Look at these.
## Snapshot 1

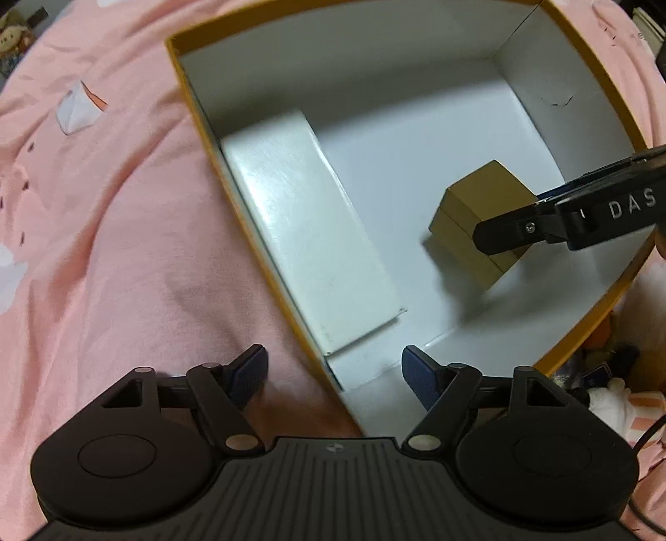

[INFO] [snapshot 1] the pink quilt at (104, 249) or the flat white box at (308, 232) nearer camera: the pink quilt
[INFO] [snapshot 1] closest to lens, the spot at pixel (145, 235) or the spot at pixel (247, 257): the spot at pixel (145, 235)
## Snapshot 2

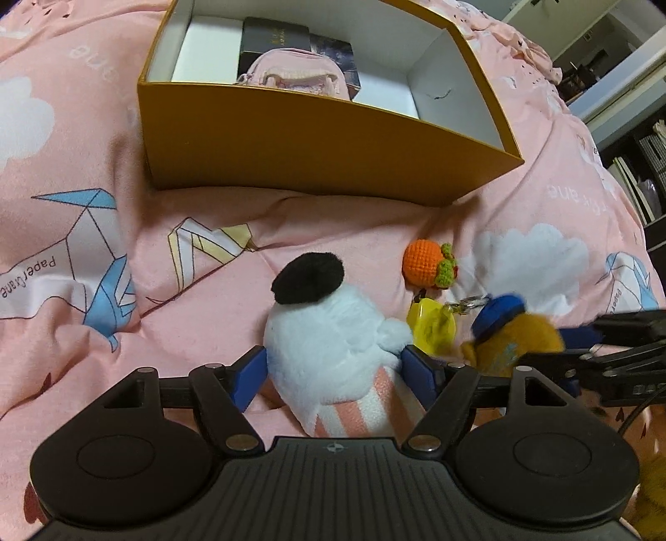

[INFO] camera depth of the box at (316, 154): 0.20m
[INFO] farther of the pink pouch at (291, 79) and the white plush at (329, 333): the pink pouch
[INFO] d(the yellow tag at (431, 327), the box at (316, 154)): 0.17m
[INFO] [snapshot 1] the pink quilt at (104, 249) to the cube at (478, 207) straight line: 0.21m
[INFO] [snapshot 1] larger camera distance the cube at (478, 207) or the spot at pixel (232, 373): the cube at (478, 207)
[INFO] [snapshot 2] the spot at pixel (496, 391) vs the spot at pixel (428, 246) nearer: the spot at pixel (496, 391)
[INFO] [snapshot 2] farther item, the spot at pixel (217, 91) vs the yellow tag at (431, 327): the yellow tag at (431, 327)
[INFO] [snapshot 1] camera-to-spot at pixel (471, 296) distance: 0.21m
